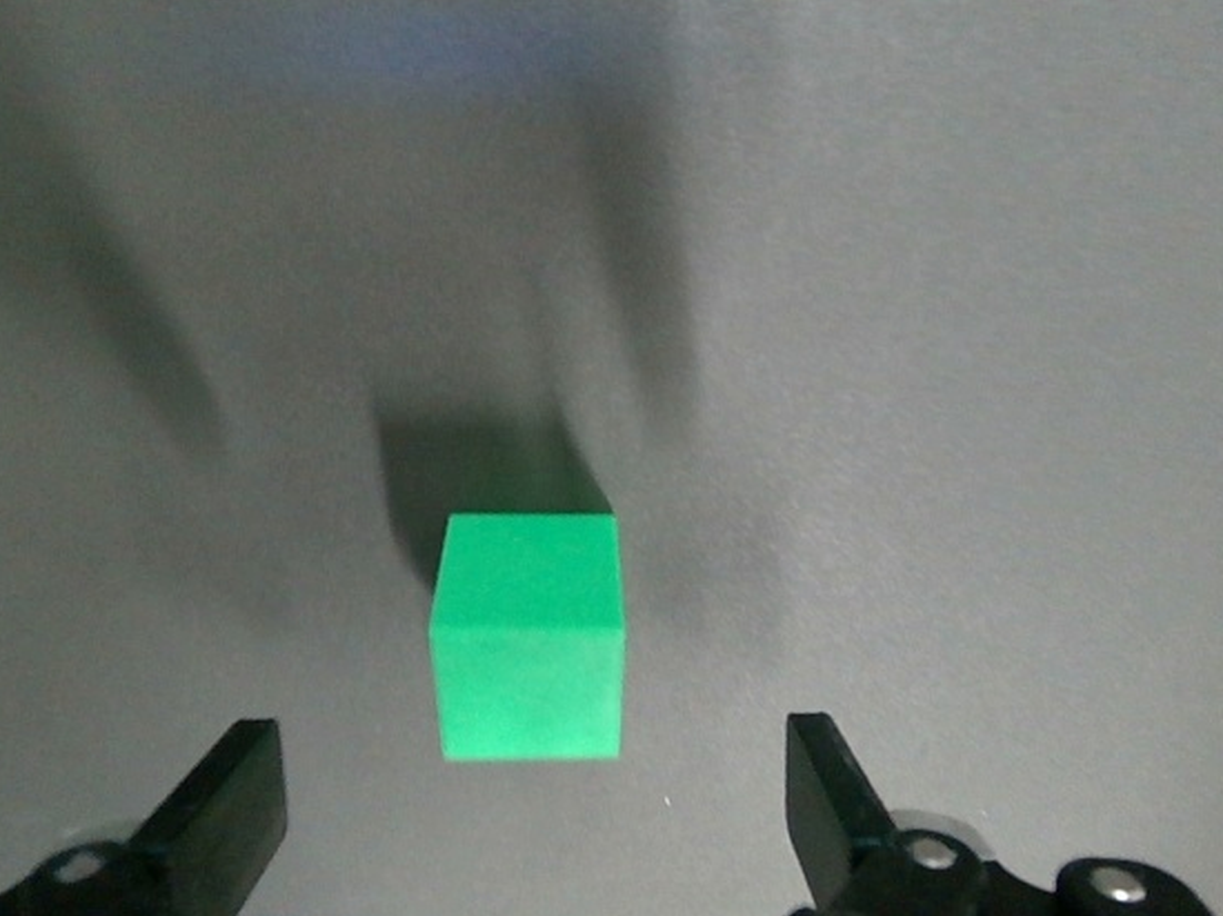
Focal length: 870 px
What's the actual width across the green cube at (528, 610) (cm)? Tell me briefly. Probably around 3.5 centimeters.
